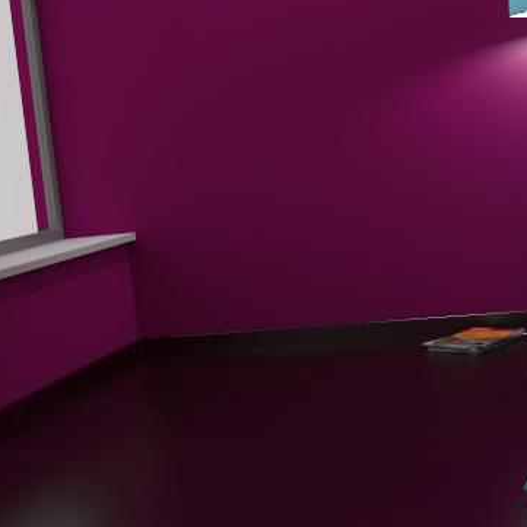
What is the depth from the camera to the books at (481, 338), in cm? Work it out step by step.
Edge pixels: (423, 344), (526, 334)
True size parallel to the image plane ≈ 38.4 cm
Apparent size = √((526 - 423)² + (344 - 334)²) = 103 px
Focal length ≈ 1290 px
Distance = focal length × true size / apparent size = 1290 × 38.4 / 103 = 480.9 cm
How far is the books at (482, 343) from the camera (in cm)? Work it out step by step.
Edge pixels: (423, 343), (526, 335)
True size parallel to the image plane ≈ 38.7 cm
Apparent size = √((526 - 423)² + (343 - 335)²) = 103 px
Distance = focal length × true size / apparent size = 1290 × 38.7 / 103 = 484.7 cm
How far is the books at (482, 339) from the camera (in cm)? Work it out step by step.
Edge pixels: (424, 344), (526, 334)
True size parallel to the image plane ≈ 38.1 cm
Apparent size = √((526 - 424)² + (344 - 334)²) = 102 px
Distance = focal length × true size / apparent size = 1290 × 38.1 / 102 = 481.9 cm
